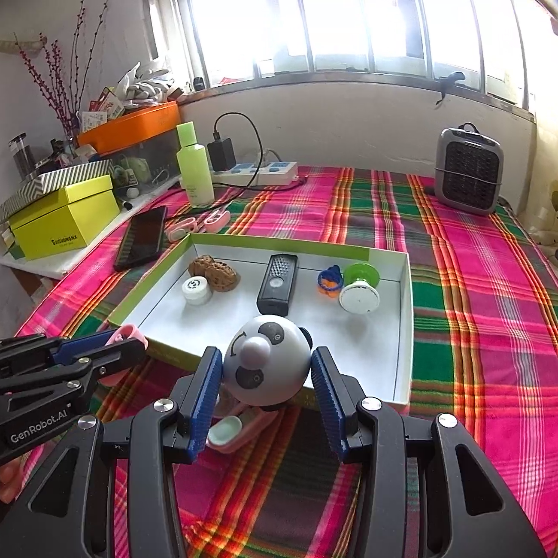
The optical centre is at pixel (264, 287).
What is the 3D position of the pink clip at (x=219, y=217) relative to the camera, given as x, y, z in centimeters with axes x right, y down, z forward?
(-6.2, -9.8, 35.7)
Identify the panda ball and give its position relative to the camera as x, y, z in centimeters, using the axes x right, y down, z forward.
(0.1, 3.2, 11.1)
